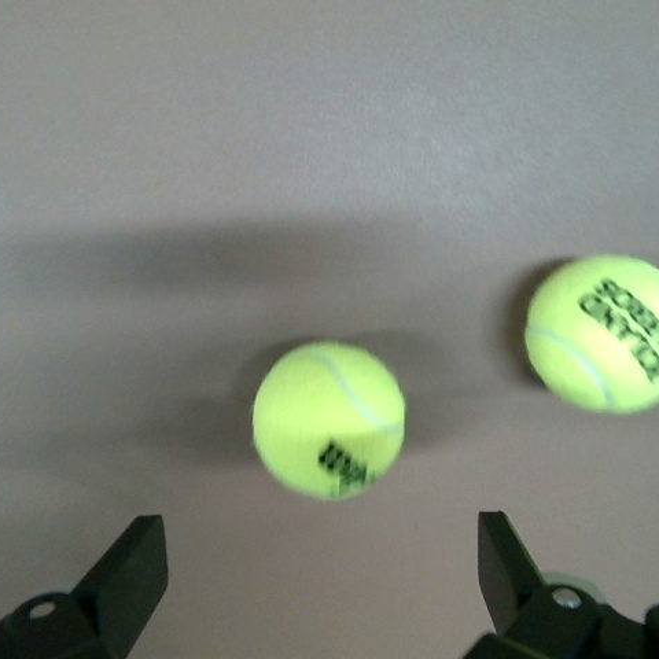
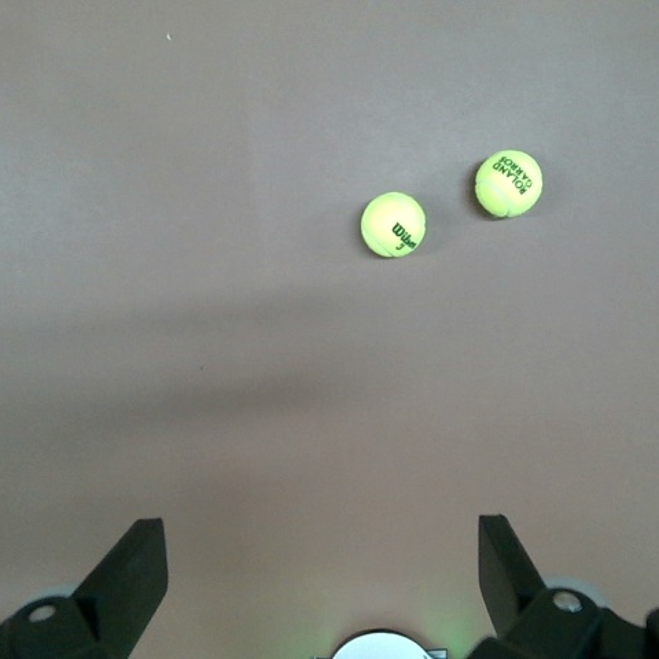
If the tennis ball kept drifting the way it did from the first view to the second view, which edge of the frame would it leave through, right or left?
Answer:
right
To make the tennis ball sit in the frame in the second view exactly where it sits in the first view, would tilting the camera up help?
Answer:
yes
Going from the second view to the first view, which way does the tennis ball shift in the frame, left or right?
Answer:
left
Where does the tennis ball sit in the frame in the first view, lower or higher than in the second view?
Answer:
lower
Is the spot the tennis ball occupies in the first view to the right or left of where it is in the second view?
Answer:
left
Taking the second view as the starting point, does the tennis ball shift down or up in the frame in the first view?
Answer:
down
